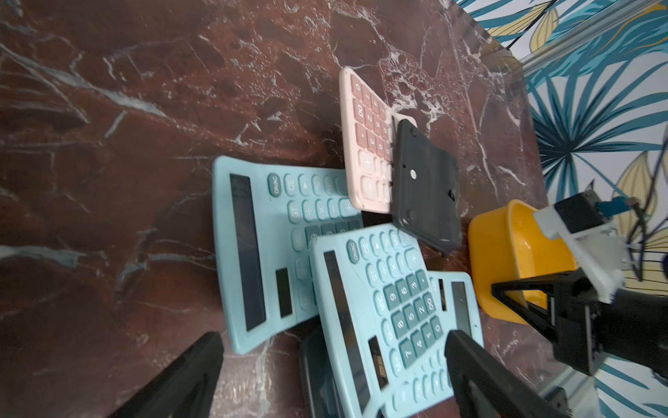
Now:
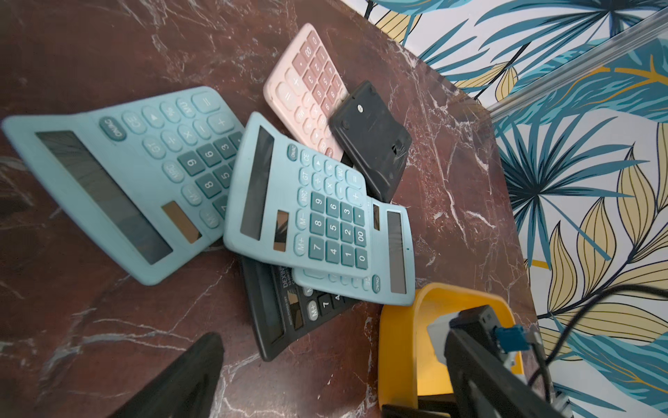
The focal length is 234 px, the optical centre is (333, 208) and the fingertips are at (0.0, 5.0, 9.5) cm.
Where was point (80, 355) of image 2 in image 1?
[147, 271]
